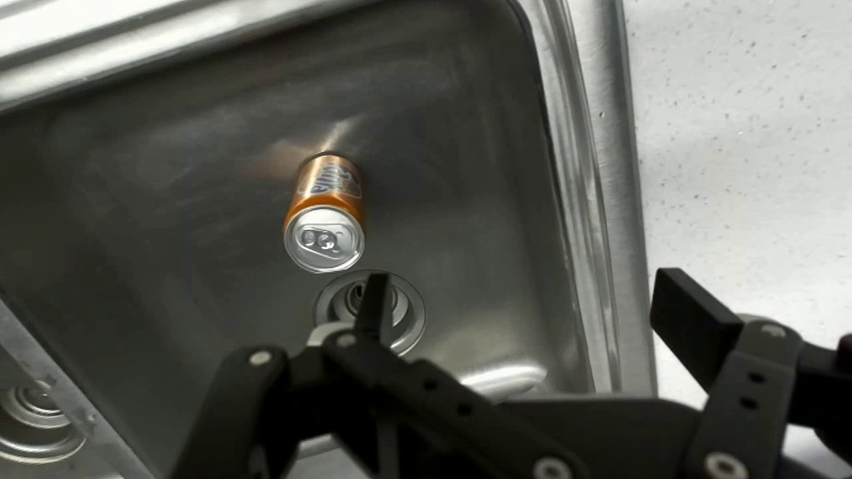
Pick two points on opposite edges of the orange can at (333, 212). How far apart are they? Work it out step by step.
Actual size ≈ 5.1 cm
Endpoints: (287, 215), (362, 211)
Size in pixels = √((362 - 287)² + (215 - 211)²) = 75 px
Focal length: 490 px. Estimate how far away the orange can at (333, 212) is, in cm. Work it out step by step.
Depth = focal length · actual size / size in pixels = 490 · 5.1 / 75 = 33.3 cm
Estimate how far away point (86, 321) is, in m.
0.372
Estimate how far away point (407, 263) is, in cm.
47.4
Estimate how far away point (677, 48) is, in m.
0.279
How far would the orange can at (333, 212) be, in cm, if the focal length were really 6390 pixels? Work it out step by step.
Depth = focal length · actual size / size in pixels = 6390 · 5.1 / 75 = 434.5 cm
